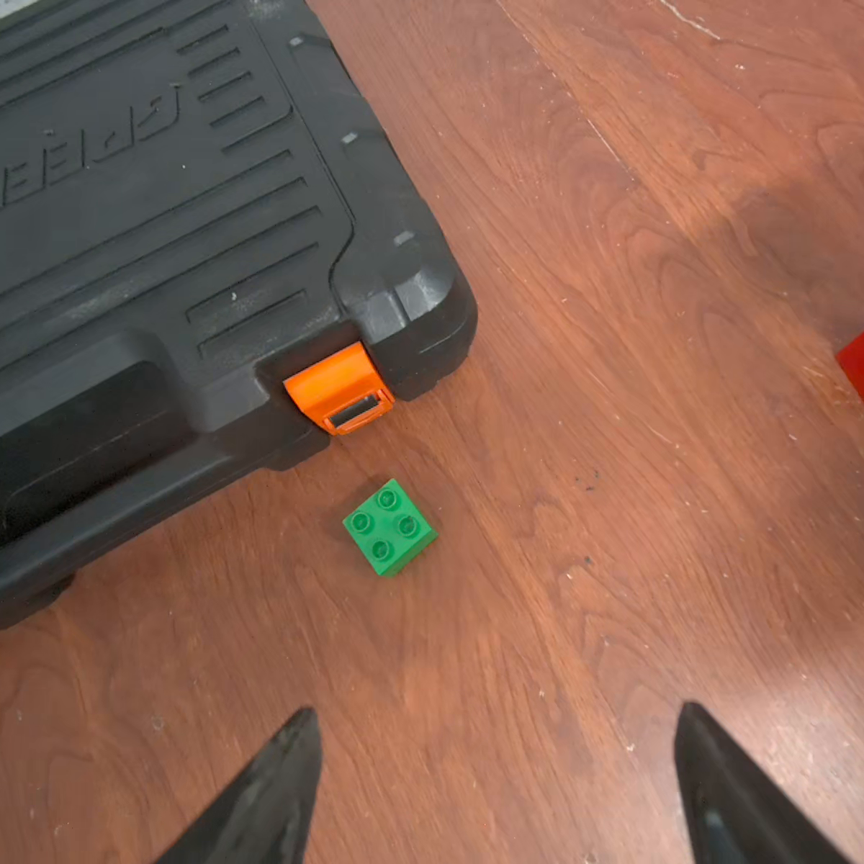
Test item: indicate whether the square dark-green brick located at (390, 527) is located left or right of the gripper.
left

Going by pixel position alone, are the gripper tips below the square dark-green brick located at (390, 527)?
yes

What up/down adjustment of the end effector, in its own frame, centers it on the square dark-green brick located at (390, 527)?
5.2 cm down

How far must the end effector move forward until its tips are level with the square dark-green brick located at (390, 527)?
13.2 cm

